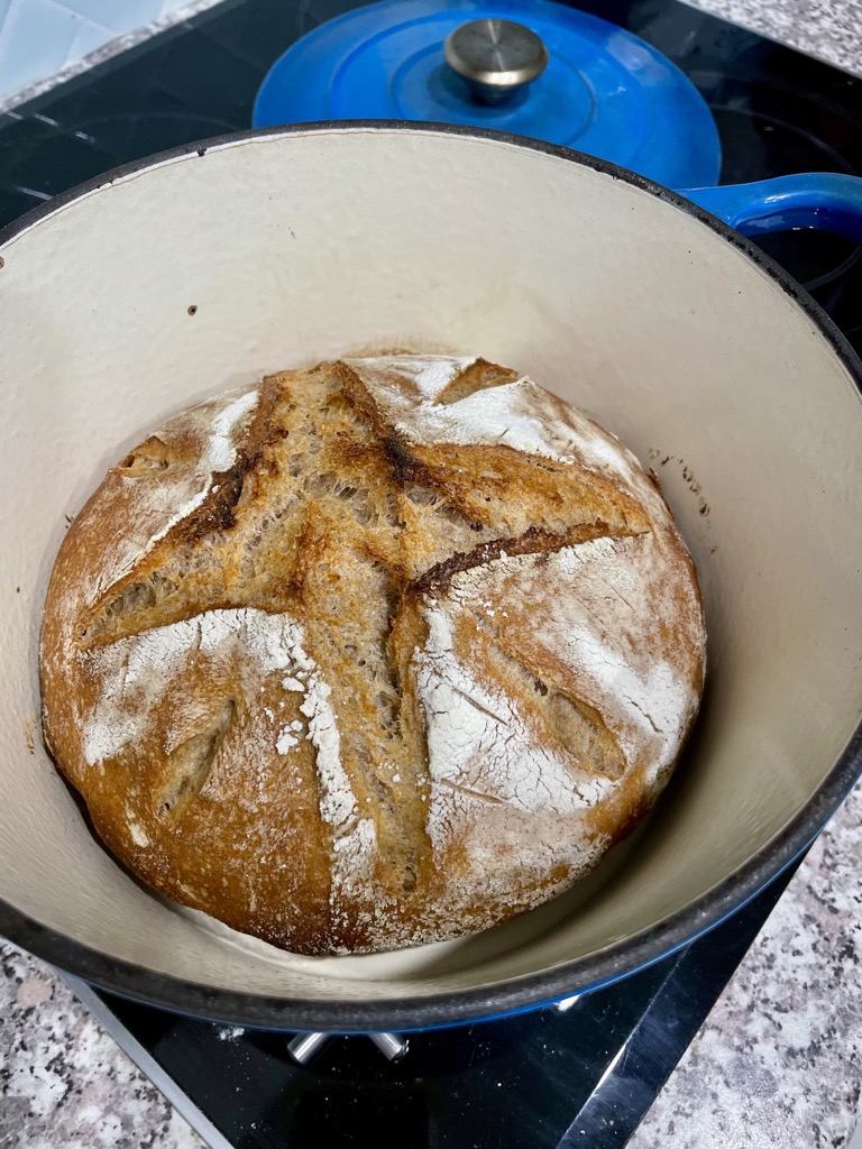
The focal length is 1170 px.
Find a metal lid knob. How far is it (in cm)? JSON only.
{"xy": [495, 57], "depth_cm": 53.9}
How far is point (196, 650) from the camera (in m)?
0.38
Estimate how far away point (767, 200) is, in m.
0.42
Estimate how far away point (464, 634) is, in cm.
37.4
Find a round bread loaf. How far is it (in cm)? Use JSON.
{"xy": [373, 651], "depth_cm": 38.0}
